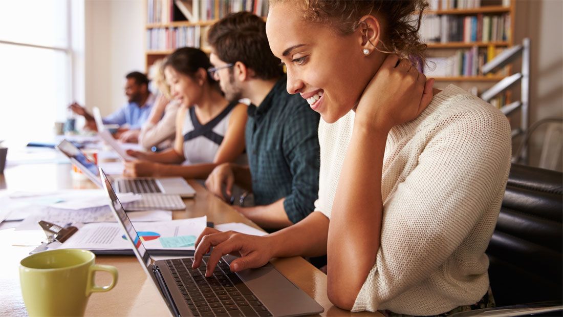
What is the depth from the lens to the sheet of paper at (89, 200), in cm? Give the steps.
Edges: (49, 205), (138, 194)
True size across the view ~ 24.3 cm
Apparent size = sqrt((138 - 49)**2 + (205 - 194)**2) = 90 px
Focal length ~ 500 px
Distance = focal length * true size / apparent size = 500 * 24.3 / 90 = 135.0 cm
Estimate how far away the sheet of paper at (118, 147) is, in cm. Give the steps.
Edges: (100, 131), (129, 160)
True size across the view ~ 18.8 cm
Apparent size = sqrt((129 - 100)**2 + (160 - 131)**2) = 41 px
Distance = focal length * true size / apparent size = 500 * 18.8 / 41 = 229.3 cm
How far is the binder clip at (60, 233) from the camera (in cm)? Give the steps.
Edges: (38, 223), (78, 229)
True size across the view ~ 8.5 cm
Apparent size = sqrt((78 - 38)**2 + (229 - 223)**2) = 40 px
Distance = focal length * true size / apparent size = 500 * 8.5 / 40 = 106.2 cm
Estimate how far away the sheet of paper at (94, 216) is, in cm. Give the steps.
Edges: (18, 223), (172, 212)
True size across the view ~ 38.5 cm
Apparent size = sqrt((172 - 18)**2 + (223 - 212)**2) = 154 px
Distance = focal length * true size / apparent size = 500 * 38.5 / 154 = 125.0 cm
